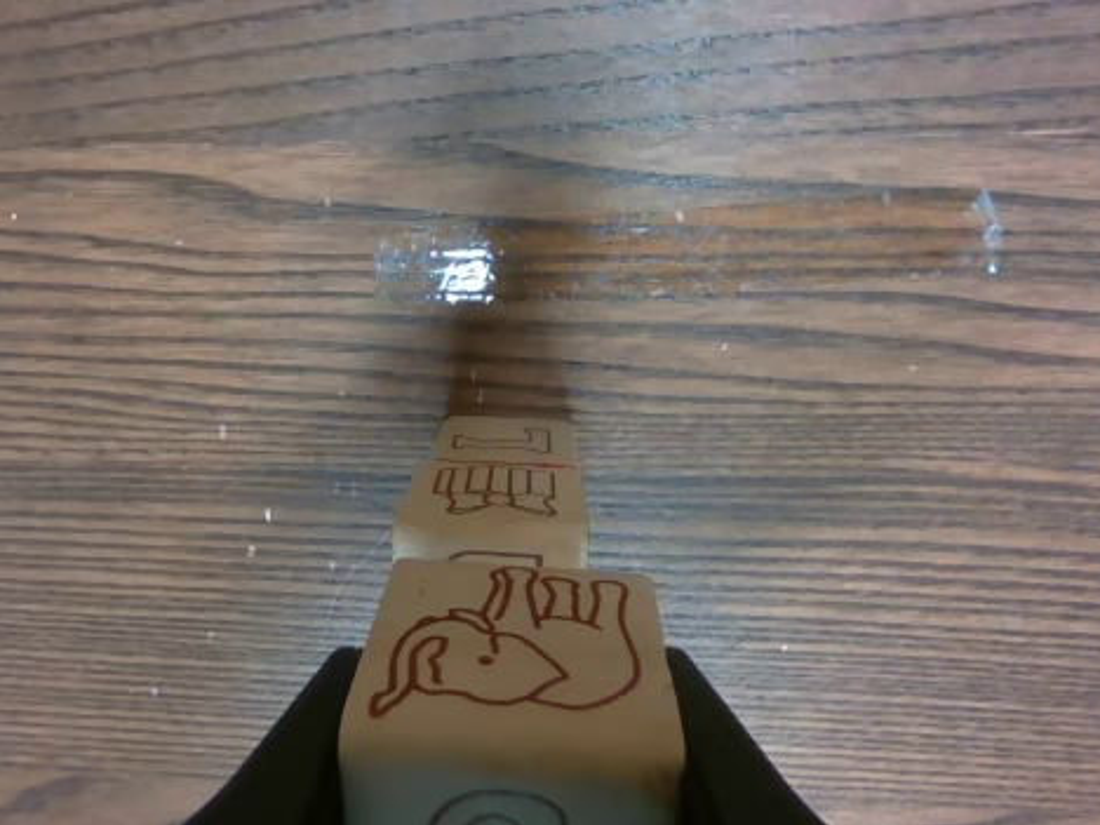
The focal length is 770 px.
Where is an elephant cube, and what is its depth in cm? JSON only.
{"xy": [511, 725], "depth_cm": 7.2}
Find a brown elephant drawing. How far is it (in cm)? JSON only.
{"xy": [537, 647], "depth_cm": 8.2}
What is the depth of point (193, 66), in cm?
15.7
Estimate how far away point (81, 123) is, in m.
0.162
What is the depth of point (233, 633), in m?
0.194
